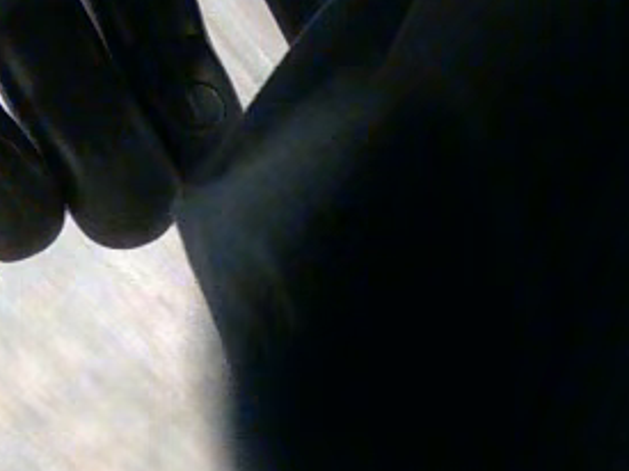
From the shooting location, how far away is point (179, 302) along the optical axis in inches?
19.81

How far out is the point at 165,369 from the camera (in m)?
0.50

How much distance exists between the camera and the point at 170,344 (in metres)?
0.50

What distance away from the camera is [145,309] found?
49.8 centimetres
